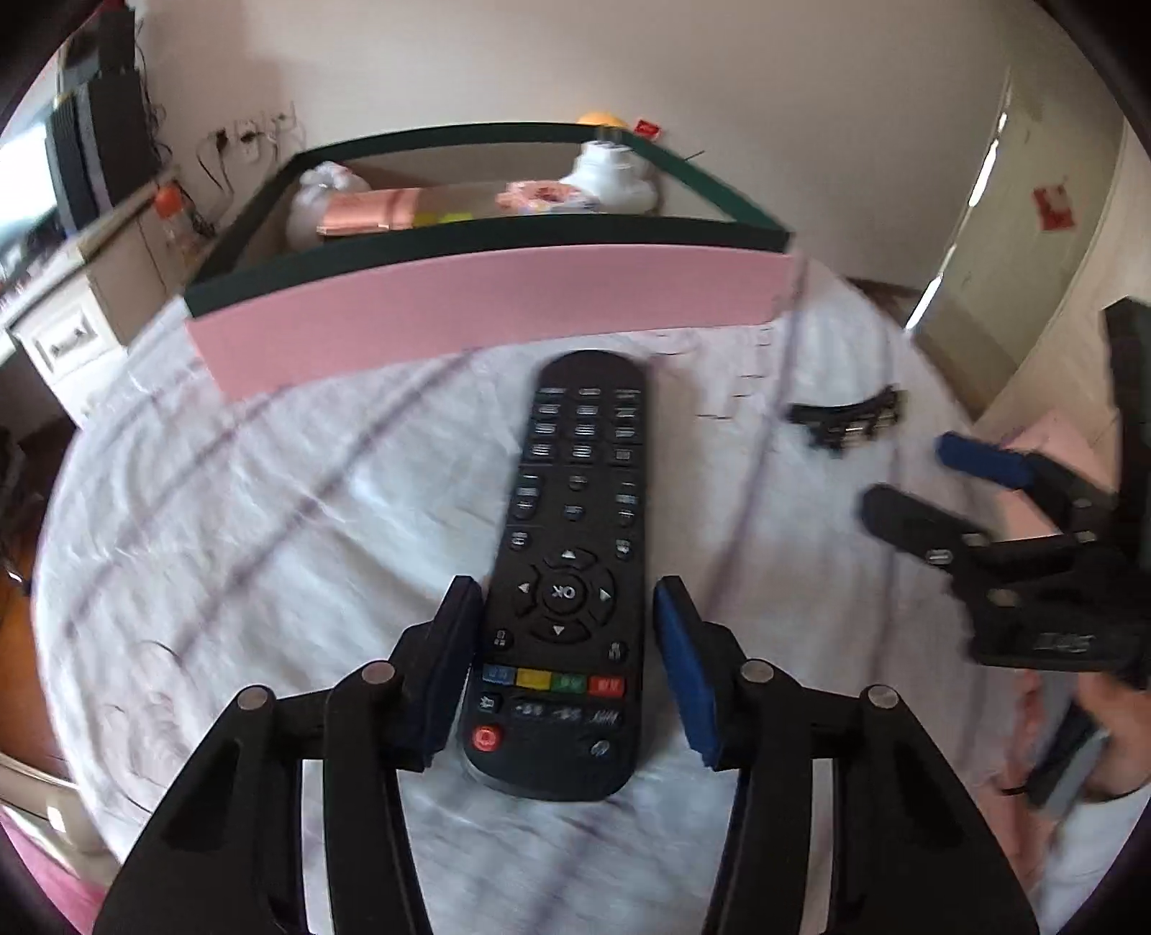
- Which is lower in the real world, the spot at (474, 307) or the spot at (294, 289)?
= spot at (474, 307)
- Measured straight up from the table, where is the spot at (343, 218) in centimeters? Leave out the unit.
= 4.2
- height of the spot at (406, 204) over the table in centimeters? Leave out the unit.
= 4.5
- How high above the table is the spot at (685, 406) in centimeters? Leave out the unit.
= 0.0
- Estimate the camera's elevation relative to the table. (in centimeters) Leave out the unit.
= 12.0
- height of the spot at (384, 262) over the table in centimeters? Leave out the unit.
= 4.6
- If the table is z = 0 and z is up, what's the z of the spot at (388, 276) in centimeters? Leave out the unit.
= 4.1
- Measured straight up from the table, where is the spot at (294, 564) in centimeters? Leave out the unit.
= 0.0
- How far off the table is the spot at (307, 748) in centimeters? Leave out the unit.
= 3.7
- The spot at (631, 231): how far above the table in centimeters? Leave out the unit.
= 5.1
